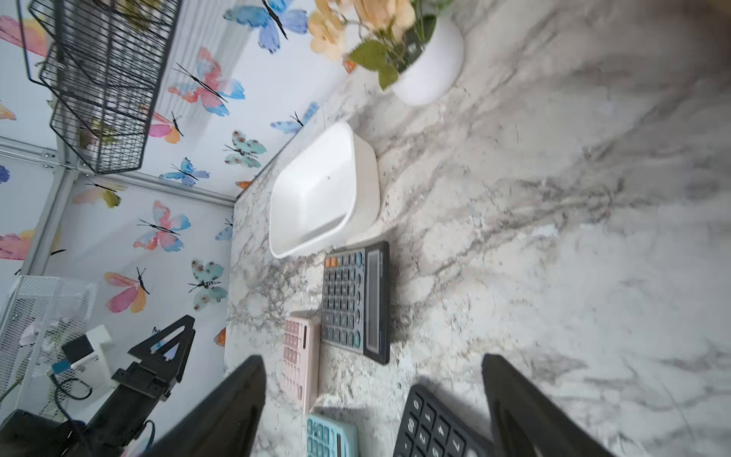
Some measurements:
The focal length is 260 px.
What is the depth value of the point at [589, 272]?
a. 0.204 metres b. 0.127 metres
a.
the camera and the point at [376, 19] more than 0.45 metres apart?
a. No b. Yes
a.
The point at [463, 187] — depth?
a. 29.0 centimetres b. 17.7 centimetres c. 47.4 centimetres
a.
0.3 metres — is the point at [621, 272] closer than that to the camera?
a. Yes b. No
a.
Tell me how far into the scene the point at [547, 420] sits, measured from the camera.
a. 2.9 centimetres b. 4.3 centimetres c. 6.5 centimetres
c.
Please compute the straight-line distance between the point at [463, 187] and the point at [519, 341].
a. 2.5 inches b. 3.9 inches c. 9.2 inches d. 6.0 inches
d.
